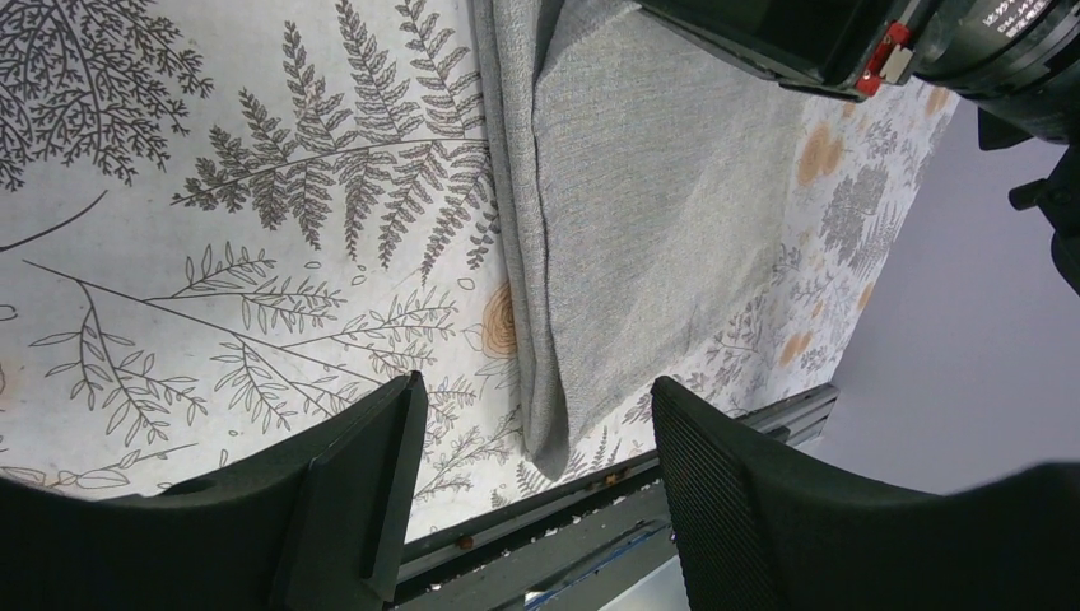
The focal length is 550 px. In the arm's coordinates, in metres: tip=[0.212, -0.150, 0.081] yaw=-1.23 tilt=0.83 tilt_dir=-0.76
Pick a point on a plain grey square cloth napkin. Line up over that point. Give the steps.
Plain grey square cloth napkin: pixel (642, 136)
Where the gripper would land: (396, 290)
Error right in the image ≈ 0.135 m
Error up in the image ≈ 0.033 m
Image right, in the arm's axes = (cos(yaw), sin(yaw)) = (cos(-1.23), sin(-1.23)) = (0.334, -0.942)
Image up, in the arm's axes = (-sin(yaw), cos(yaw)) = (0.942, 0.334)
Move = error right × image right + error up × image up = 0.135 × (0.334, -0.942) + 0.033 × (0.942, 0.334) = (0.076, -0.116) m
Target = tip + move = (0.212, -0.150) + (0.076, -0.116) = (0.288, -0.266) m
Length of the move = √(0.076² + (-0.116)²) = 0.139 m
Already lined up (within 0.02 m)? 0.139 ≥ 0.02, so no
